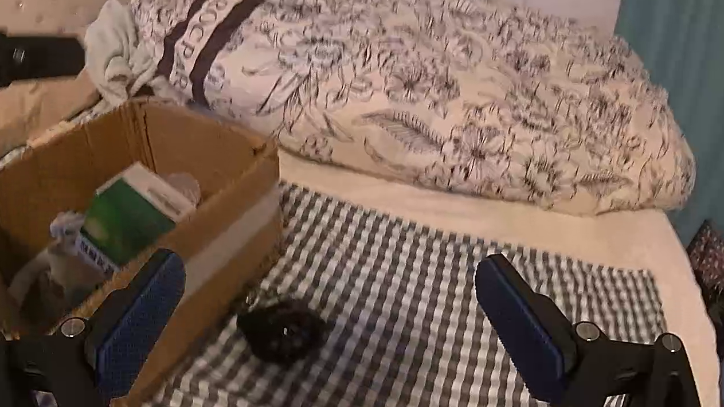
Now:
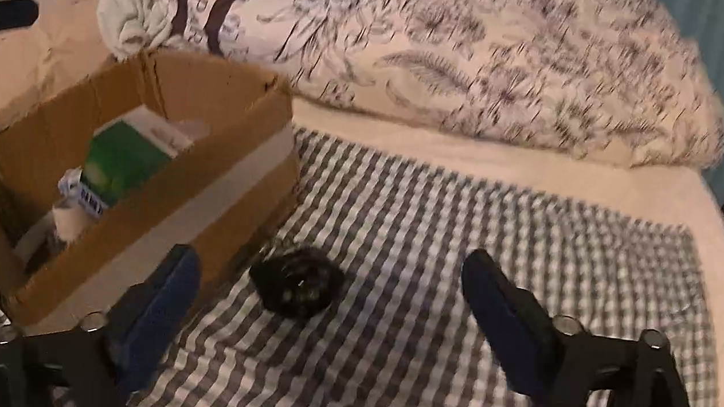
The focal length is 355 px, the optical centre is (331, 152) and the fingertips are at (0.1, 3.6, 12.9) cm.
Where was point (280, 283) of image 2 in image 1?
[266, 332]
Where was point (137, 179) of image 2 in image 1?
[139, 239]
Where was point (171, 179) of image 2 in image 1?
[173, 242]
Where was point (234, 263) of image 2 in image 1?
[223, 314]
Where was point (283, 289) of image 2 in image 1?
[270, 338]
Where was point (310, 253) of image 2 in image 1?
[292, 304]
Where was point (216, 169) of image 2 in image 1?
[213, 232]
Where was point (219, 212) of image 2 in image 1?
[213, 271]
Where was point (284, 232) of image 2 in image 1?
[267, 283]
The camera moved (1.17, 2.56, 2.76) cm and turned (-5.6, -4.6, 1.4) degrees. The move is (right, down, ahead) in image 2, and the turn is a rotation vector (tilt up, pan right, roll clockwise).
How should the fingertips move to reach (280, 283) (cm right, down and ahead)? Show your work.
In image 1: (266, 332)
Lens distortion: too large to triangulate
Estimated depth ≈ 28.3 cm
Right of the camera ≈ -4.3 cm
Down from the camera ≈ 11.0 cm
Offset = (right, down, depth) - fingertips = (-4.3, 11.0, 28.3) - (0.1, 3.6, 12.9) = (-4.4, 7.4, 15.4) cm
If I closed now, would that point be between the fingertips? no
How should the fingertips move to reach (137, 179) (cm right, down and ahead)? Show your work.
In image 1: (139, 239)
Lens distortion: too large to triangulate
Estimated depth ≈ 22.6 cm
Right of the camera ≈ -13.8 cm
Down from the camera ≈ 2.0 cm
Offset = (right, down, depth) - fingertips = (-13.8, 2.0, 22.6) - (0.1, 3.6, 12.9) = (-13.9, -1.6, 9.7) cm
If I closed now, would that point be between the fingertips? no
